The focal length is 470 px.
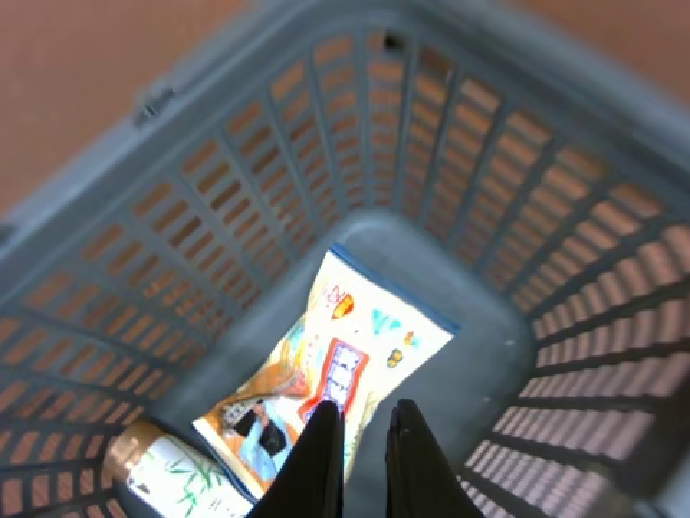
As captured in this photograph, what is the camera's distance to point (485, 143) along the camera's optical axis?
0.30 meters

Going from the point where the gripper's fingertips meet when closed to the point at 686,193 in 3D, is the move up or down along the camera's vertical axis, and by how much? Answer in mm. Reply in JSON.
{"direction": "up", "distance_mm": 66}

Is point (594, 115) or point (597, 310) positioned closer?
point (594, 115)

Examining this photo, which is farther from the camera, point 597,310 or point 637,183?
point 597,310

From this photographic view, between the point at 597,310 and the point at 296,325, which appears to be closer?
the point at 597,310

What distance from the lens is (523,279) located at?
15.18 inches

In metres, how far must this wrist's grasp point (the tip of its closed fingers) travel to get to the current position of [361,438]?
0.34

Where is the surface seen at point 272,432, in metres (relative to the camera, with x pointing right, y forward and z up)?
(-0.061, 0.393, -0.146)

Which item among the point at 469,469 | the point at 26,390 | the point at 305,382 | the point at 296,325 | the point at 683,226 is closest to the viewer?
the point at 683,226

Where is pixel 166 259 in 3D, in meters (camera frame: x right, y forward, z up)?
(-0.117, 0.309, -0.001)

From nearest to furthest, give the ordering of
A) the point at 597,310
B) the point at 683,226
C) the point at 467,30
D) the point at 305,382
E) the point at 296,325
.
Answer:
the point at 683,226
the point at 467,30
the point at 597,310
the point at 305,382
the point at 296,325

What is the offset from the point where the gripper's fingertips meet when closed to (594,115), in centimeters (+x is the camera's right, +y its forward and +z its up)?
(12.5, 13.8, 10.7)

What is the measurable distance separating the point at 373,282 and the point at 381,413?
117mm

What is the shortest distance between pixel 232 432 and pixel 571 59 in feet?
1.19

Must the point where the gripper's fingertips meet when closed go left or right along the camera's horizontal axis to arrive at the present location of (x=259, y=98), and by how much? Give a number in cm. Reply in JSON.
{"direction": "left", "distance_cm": 5.3}

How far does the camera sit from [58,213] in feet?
0.76

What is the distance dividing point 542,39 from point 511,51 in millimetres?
16

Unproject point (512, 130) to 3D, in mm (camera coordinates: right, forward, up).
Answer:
(102, 279, 78)

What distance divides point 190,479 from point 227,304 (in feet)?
0.47

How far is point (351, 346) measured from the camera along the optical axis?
16.05 inches

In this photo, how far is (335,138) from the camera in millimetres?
362

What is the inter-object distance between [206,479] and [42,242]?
239 millimetres

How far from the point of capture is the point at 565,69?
0.23 metres

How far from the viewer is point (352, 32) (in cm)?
28.2

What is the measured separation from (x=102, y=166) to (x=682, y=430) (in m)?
0.29

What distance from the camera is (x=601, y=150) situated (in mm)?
243

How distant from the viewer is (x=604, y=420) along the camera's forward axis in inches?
9.42
